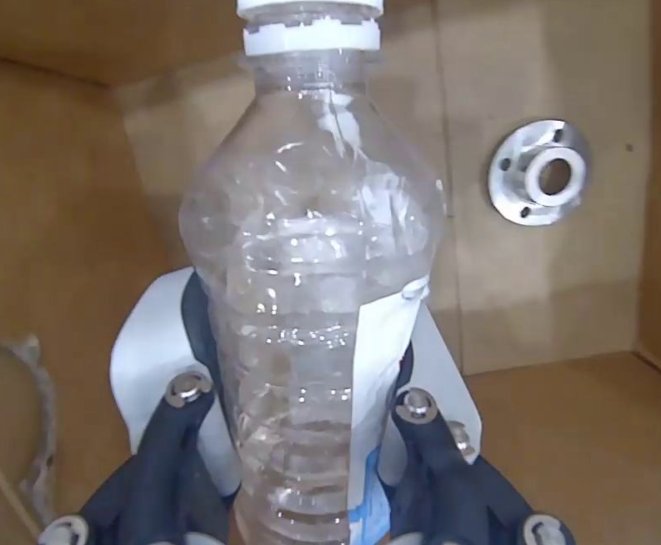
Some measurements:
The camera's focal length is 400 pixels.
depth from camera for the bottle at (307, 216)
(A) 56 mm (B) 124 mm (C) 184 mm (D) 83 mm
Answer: (D) 83 mm
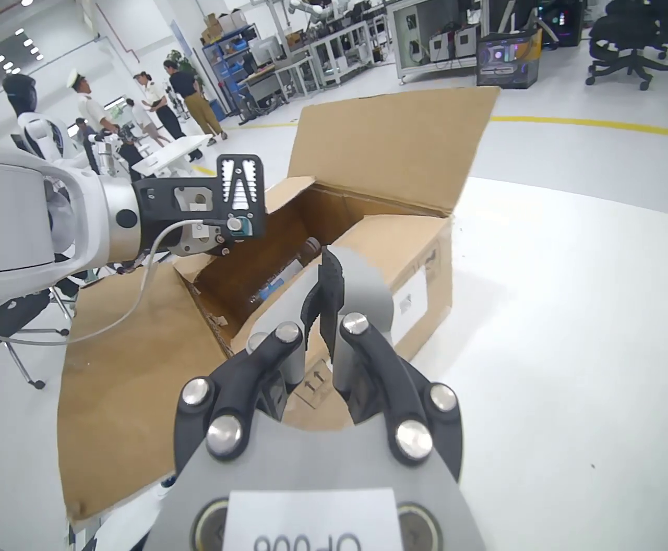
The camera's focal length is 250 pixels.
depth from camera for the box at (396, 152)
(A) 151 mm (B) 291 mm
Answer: (B) 291 mm
